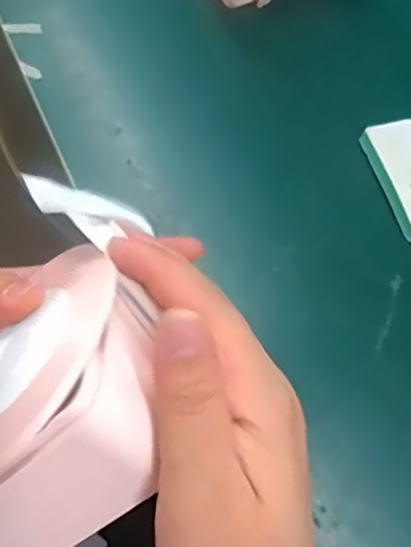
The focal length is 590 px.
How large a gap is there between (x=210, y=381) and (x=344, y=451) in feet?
0.651

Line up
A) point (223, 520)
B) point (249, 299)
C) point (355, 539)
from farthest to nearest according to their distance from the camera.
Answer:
1. point (249, 299)
2. point (355, 539)
3. point (223, 520)

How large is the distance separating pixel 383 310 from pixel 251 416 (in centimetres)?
22.0

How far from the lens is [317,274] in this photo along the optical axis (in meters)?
0.401

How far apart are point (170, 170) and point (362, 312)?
167 mm

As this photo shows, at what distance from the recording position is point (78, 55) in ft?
1.521

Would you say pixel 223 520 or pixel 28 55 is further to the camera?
pixel 28 55

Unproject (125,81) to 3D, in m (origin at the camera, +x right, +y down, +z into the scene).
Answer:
(-0.063, -0.152, 0.455)

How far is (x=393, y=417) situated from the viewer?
0.367 metres

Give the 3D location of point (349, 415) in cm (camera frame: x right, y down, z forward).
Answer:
(8.5, 8.4, 36.5)

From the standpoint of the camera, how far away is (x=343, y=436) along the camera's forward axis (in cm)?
35.9

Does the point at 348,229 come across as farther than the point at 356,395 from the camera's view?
Yes

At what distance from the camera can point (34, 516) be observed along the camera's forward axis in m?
0.206

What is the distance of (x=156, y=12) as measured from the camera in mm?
482

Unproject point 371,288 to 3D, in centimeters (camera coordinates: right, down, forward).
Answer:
(11.0, 0.9, 39.9)

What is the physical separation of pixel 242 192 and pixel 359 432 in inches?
6.95

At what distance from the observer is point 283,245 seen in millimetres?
410

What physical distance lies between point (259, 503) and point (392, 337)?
22.6 cm

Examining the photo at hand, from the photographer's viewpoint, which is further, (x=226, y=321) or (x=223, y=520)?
(x=226, y=321)

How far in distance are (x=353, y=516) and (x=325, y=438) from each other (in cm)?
4.2

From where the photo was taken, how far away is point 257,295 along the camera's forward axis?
38.3 cm

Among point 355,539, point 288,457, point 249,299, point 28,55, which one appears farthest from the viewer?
point 28,55

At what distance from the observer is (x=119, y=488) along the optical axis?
0.202 m
